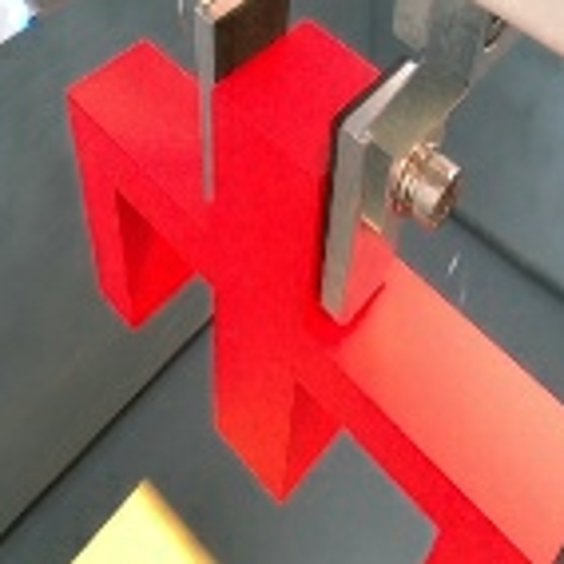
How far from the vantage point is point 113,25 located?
46.7 centimetres

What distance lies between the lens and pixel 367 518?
0.430 metres

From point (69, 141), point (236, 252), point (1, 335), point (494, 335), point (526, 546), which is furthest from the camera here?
point (494, 335)

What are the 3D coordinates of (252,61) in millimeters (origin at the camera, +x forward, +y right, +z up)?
(138, -7, 36)

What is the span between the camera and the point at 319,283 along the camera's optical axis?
0.462ft

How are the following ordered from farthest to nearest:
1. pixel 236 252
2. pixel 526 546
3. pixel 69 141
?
pixel 69 141 > pixel 236 252 > pixel 526 546

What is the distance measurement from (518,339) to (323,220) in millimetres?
436

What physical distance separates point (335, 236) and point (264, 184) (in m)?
0.019

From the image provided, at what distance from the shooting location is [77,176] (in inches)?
17.51

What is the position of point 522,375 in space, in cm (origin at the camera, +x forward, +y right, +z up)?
(14.1, 5.4, -1.6)

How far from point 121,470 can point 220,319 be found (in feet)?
0.988

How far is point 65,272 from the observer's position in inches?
17.20

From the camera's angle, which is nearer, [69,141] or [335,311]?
[335,311]

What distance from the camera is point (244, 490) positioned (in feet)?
1.432

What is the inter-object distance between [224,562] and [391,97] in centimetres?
34.3

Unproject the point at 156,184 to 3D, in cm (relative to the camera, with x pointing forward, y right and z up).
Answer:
(16.5, -3.3, 1.9)

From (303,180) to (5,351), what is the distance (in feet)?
1.138

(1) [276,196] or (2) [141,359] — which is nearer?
(1) [276,196]

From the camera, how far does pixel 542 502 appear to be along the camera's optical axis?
12.5cm

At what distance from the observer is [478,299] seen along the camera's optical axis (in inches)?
21.30

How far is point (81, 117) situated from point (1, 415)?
278 millimetres

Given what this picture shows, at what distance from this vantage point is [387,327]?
145 mm

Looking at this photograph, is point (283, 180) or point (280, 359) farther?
point (280, 359)
